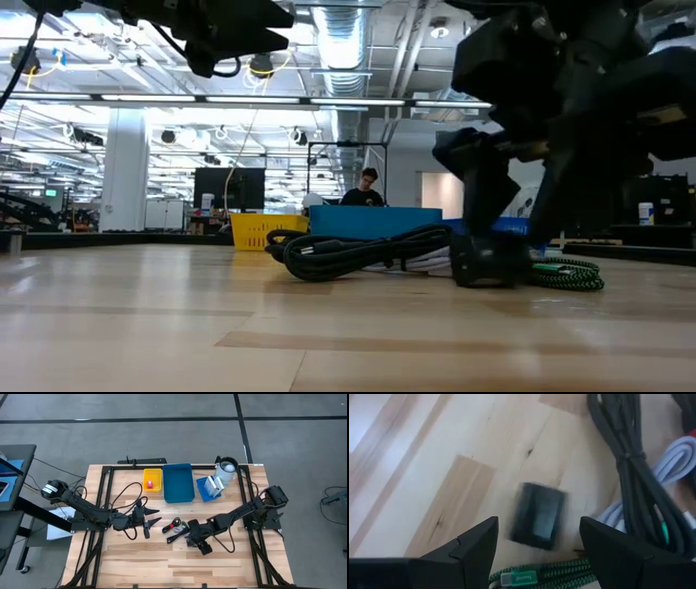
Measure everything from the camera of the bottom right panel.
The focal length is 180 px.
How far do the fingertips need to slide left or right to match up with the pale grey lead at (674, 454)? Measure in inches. right by 3.8
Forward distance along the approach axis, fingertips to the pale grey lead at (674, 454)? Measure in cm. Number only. 3.1
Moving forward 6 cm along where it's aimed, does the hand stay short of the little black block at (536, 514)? no
